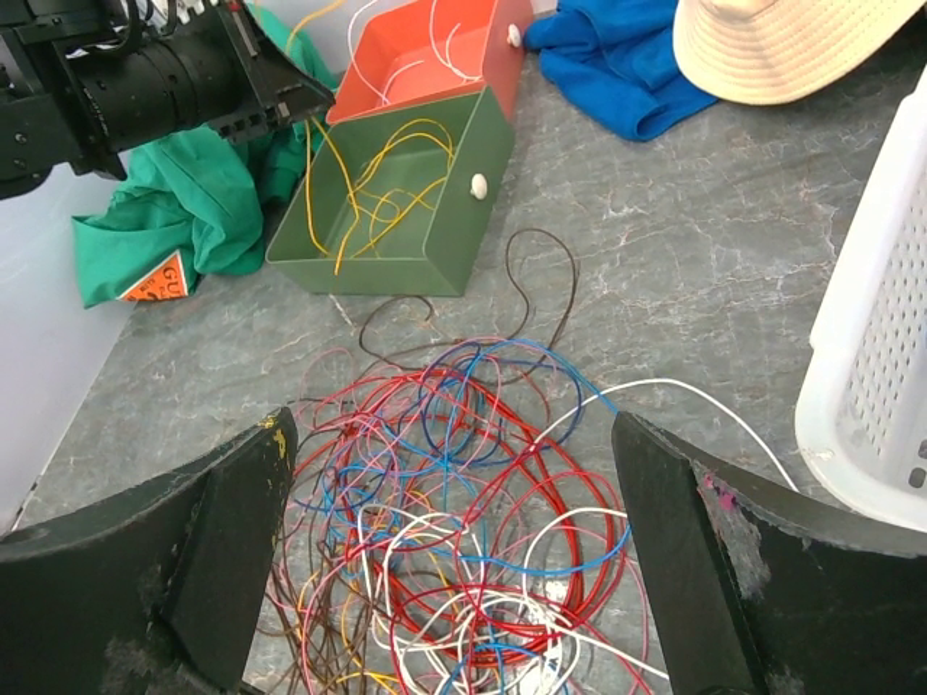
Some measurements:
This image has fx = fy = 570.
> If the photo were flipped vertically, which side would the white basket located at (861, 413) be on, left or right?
Right
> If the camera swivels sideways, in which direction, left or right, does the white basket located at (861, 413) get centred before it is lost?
Right
